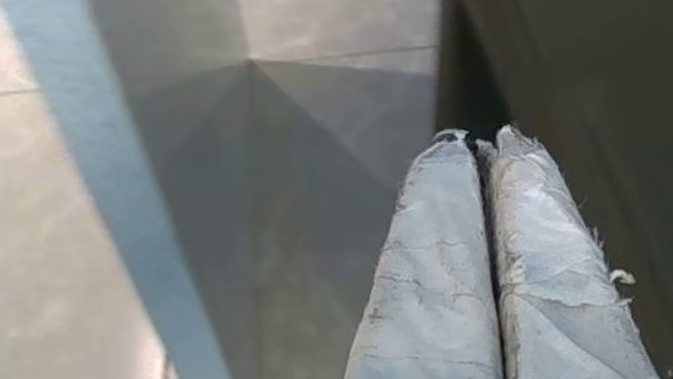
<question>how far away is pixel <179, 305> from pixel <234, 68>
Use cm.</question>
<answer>My estimate is 48.7 centimetres.</answer>
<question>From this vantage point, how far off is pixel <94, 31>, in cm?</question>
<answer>The depth is 41.4 centimetres.</answer>
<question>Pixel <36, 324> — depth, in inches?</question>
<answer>About 37.5 inches.</answer>
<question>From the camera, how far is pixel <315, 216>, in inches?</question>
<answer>40.3 inches.</answer>
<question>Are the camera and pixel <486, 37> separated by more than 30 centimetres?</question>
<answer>yes</answer>
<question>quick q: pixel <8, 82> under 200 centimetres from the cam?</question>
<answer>yes</answer>
